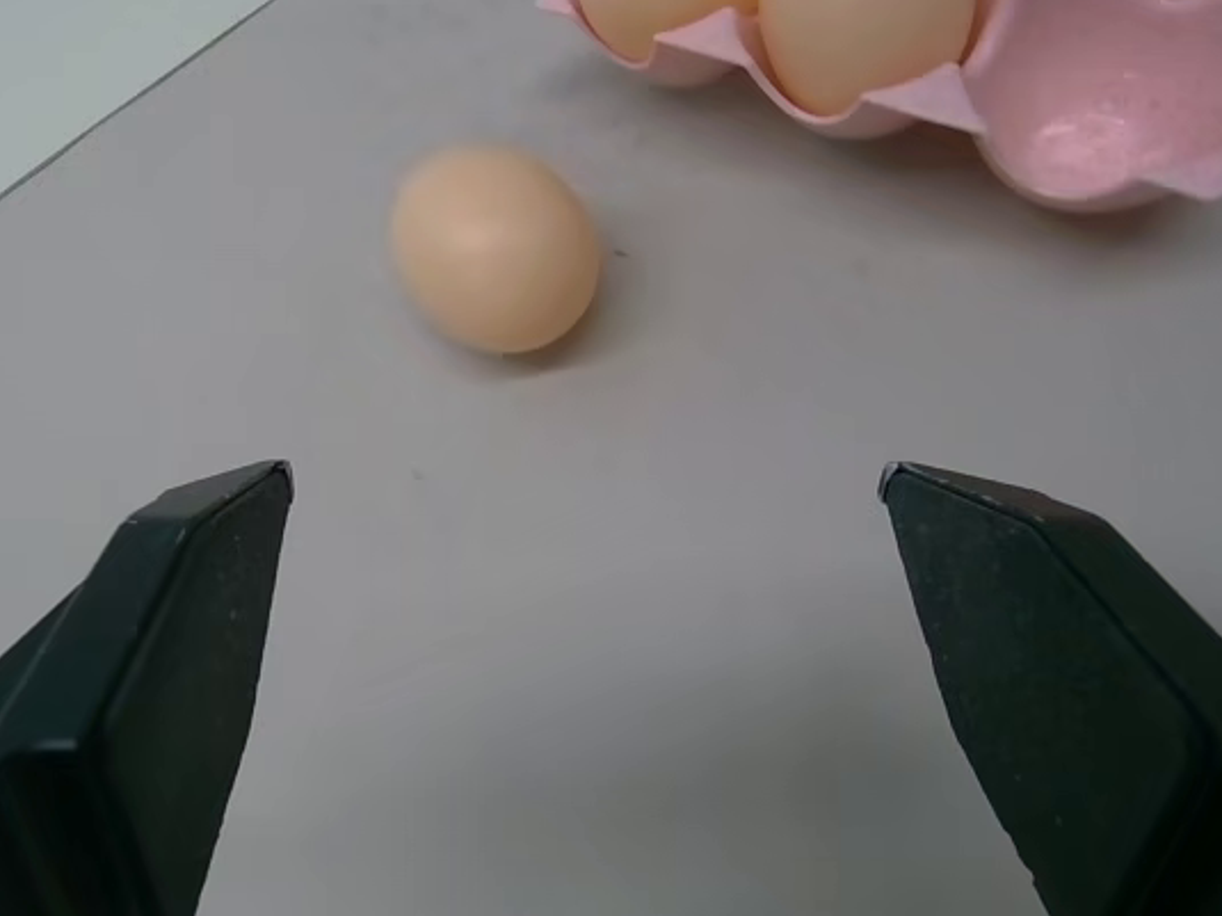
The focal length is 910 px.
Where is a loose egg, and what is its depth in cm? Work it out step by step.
Location: (492, 250)
Endpoints: (412, 167), (572, 327)
Size in the image = √((572 - 412)² + (327 - 167)²) = 226 px
Real size ≈ 4.5 cm
Depth = focal length · real size / size in the image = 910 · 4.5 / 226 = 18.1 cm
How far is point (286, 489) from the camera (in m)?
0.100
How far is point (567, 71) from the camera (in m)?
0.222
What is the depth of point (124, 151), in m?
0.262
